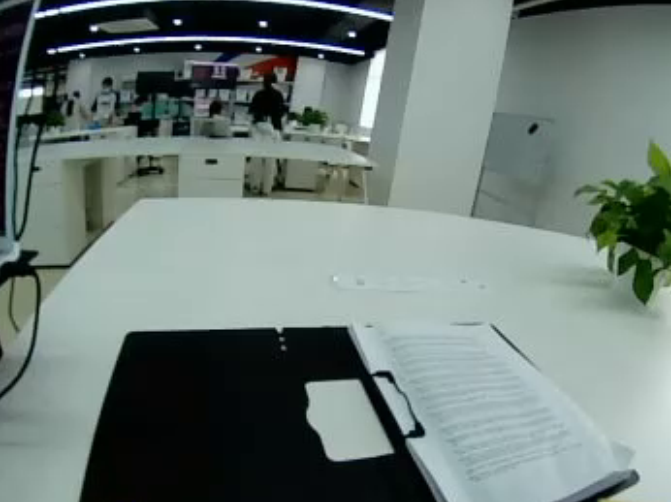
1. How far does the potted plant at <658, 223> lie from the point of view of this shot?
0.72 m
2. Quick one: depth of the folder at <249, 466>?
0.28 m
3. For this image, determine the depth of the point at <481, 84>.
2.86 m
4. 10 m: is the point at <344, 80> farther than that from the camera?
No
5. Please tell me whether the point at <101, 216> or the point at <132, 95> is farther from the camera.
The point at <132, 95>
6. Distance from camera to the point at <278, 107>: does it exceed 7 m?
No
7. Estimate the distance from the camera to the point at <136, 194>.
4.06 m
